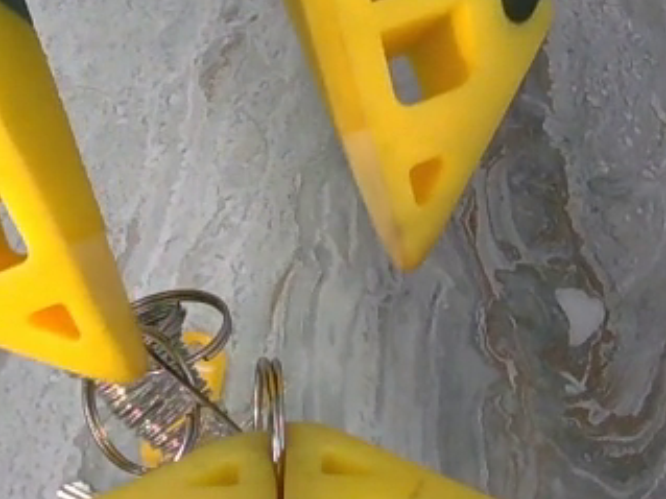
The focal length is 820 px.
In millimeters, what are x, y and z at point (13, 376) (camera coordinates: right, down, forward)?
(-105, 42, 266)

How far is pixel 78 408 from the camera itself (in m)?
0.267

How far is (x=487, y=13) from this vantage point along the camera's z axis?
9.5 centimetres

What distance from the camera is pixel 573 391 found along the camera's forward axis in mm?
302

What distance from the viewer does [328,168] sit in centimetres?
31.6

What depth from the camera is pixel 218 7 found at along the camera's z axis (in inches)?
13.13

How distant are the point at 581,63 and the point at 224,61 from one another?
0.156 metres

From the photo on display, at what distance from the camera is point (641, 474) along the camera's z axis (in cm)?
29.6

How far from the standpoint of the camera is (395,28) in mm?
92

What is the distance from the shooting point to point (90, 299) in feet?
0.320

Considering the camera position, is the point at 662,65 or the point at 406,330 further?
the point at 662,65

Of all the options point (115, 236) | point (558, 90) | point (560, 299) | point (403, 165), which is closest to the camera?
point (403, 165)

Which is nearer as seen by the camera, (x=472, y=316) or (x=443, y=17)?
(x=443, y=17)

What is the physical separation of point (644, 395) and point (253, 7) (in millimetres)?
213

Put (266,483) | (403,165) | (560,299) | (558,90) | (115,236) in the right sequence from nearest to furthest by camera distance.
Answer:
1. (266,483)
2. (403,165)
3. (115,236)
4. (560,299)
5. (558,90)

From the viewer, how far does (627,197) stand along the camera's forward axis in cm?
33.6

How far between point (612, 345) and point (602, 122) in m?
0.096

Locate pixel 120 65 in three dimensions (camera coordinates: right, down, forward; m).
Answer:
(-0.085, -0.073, 0.315)

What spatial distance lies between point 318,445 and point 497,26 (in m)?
0.052

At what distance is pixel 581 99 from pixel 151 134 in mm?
181

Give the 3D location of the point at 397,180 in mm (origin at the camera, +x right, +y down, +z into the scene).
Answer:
(8, -9, 100)

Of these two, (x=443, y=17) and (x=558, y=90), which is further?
(x=558, y=90)

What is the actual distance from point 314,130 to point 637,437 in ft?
0.527
